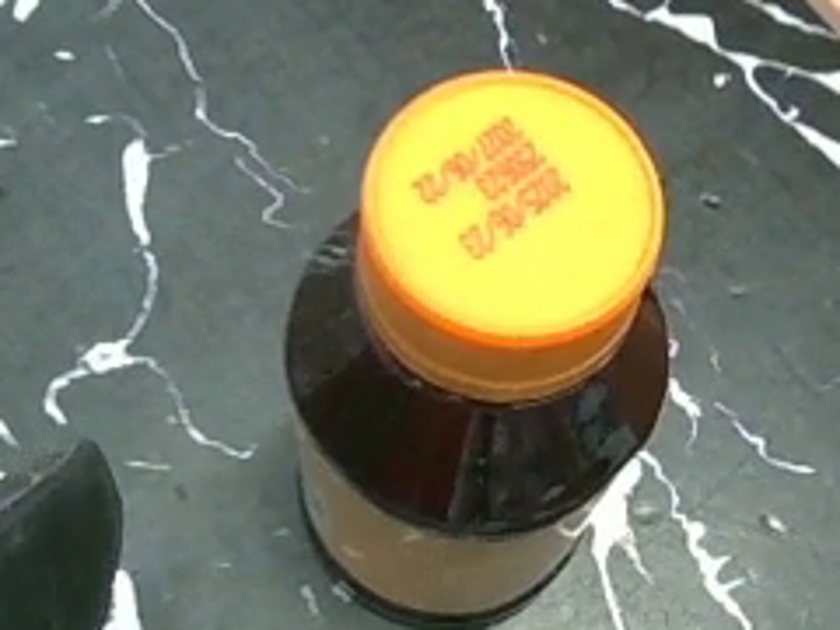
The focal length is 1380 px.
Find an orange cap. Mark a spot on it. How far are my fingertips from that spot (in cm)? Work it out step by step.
Where the fingertips would meet: pixel (514, 503), depth ≈ 14.9 cm
Orange cap: pixel (512, 197), depth ≈ 12.7 cm
Forward = object depth - fingertip depth = 12.7 - 14.9 = -2.2 cm
Right of the fingertips ≈ 0.0 cm
Down from the fingertips ≈ -3.1 cm
Total distance = √(forward² + right² + down²) = √((-2.2)² + 0.0² + (-3.1)²) = 3.8 cm
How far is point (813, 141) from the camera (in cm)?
25.2
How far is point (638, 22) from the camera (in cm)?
25.7
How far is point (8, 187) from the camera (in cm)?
22.7
